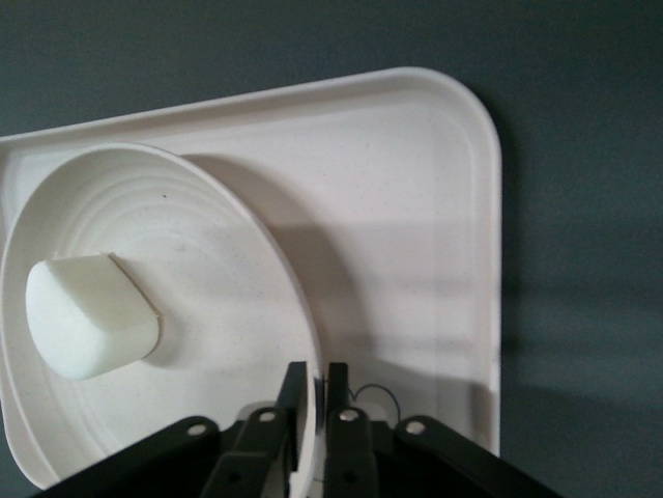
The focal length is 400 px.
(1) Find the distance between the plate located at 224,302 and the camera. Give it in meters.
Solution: 0.177 m
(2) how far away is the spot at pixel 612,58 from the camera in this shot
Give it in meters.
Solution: 0.126 m
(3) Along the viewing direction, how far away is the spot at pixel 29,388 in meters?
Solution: 0.211 m
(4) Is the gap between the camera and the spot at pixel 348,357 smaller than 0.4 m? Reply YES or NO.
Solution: YES
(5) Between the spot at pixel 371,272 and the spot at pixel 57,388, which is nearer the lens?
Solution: the spot at pixel 371,272
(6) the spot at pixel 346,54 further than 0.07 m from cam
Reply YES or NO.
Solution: YES
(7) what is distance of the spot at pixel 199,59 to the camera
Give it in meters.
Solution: 0.181 m
